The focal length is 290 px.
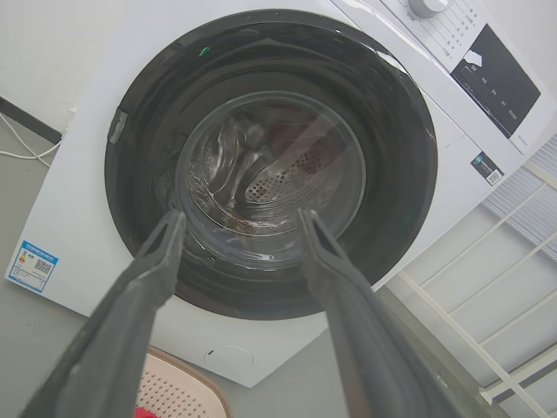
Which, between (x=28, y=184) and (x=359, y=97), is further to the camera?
(x=28, y=184)

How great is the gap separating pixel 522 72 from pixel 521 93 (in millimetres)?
31

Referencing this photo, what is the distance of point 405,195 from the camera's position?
0.451 meters

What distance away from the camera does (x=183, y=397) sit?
0.514 meters

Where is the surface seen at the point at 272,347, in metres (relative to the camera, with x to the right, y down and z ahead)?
(-0.013, 0.308, 0.644)

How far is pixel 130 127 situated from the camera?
14.08 inches

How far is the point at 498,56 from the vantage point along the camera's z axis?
0.422 metres

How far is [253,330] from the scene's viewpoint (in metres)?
0.610

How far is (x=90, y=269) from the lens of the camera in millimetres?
497

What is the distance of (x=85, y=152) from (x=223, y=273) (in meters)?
0.297

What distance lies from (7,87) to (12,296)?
77.4 centimetres

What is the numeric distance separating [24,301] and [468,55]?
2.892 feet

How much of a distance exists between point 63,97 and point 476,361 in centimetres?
237.7

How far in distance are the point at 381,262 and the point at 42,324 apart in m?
0.654

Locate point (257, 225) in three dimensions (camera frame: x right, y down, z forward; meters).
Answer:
(-0.039, 0.031, 0.540)

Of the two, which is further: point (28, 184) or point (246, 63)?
point (28, 184)

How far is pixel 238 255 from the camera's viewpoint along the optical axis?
20.97 inches

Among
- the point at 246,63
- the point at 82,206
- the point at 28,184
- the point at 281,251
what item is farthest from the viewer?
the point at 28,184

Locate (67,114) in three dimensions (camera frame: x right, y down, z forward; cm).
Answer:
(-73.4, -33.1, 89.8)

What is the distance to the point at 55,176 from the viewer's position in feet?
1.338

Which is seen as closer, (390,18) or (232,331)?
(390,18)

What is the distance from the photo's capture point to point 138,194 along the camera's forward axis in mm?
409

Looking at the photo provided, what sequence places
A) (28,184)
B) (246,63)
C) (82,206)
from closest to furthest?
(246,63) < (82,206) < (28,184)
